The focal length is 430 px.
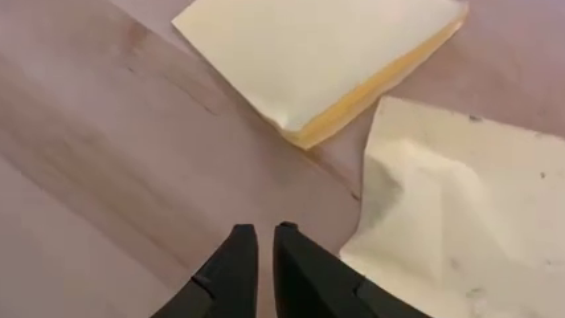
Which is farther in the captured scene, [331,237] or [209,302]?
[331,237]

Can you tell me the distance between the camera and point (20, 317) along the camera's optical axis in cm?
14.5

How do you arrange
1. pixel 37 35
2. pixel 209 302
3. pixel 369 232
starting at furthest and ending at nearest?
pixel 37 35, pixel 369 232, pixel 209 302

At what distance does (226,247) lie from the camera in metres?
0.091

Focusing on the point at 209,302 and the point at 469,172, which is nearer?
the point at 209,302

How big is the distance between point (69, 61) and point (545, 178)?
177 millimetres

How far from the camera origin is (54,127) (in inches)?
6.24

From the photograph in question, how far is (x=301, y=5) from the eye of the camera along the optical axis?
165 mm

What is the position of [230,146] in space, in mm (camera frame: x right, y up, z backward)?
(-19, 5, -156)

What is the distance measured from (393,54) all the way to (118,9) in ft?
0.353

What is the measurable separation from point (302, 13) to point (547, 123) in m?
0.093

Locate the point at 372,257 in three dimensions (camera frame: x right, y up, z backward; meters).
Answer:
(0.029, -0.032, -0.142)

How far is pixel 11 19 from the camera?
168 millimetres

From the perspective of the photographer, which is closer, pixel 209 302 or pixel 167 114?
pixel 209 302

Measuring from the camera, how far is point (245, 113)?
6.25 inches

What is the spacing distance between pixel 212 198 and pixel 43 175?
0.067 metres

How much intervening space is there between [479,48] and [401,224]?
0.070 metres

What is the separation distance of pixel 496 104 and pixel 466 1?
0.039 meters

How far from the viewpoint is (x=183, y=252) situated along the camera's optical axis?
0.489 ft

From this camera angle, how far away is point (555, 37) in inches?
6.42

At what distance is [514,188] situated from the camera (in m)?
0.151

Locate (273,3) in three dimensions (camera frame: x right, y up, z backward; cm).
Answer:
(-0.4, 5.9, -16.5)

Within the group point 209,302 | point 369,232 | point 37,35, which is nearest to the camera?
point 209,302
